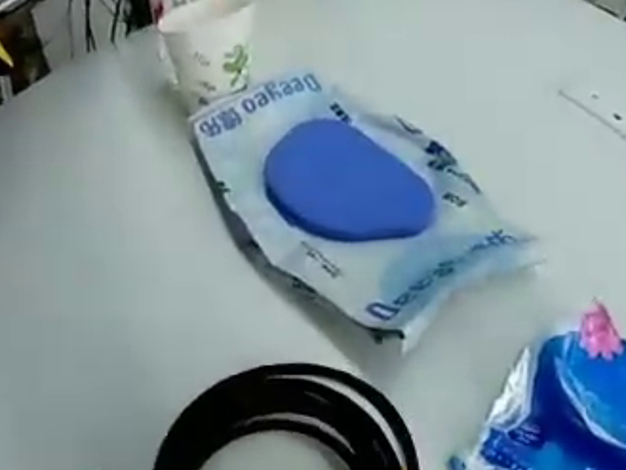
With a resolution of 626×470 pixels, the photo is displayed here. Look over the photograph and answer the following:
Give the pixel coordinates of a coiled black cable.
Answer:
(240, 457)

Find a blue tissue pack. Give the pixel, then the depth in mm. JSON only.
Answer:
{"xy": [606, 465], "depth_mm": 106}

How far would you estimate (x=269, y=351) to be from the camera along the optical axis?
0.165 m

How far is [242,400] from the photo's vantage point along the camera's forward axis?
14.2 centimetres

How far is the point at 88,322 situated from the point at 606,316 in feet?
0.848

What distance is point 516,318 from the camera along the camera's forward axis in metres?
0.166

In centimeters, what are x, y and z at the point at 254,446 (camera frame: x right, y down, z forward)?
(-2.5, 7.9, 13.8)

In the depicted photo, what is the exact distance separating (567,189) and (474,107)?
0.102 metres

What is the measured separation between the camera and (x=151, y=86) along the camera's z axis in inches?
13.52

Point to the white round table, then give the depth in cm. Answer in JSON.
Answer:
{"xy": [82, 278], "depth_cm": 19.9}

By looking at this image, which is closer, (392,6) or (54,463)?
(54,463)

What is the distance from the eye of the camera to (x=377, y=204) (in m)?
0.202

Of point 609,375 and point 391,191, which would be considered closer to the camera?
point 609,375

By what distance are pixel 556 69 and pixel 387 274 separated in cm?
35.4

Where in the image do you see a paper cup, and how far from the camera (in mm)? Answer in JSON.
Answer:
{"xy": [208, 48], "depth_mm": 237}

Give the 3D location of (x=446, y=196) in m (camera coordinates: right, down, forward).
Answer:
(0.070, -0.022, 0.207)

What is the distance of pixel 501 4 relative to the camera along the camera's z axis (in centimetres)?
51.8

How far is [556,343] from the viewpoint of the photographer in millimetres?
122

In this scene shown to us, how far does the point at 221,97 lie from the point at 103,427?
0.713ft

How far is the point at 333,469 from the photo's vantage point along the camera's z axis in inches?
5.14

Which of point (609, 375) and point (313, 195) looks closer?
point (609, 375)
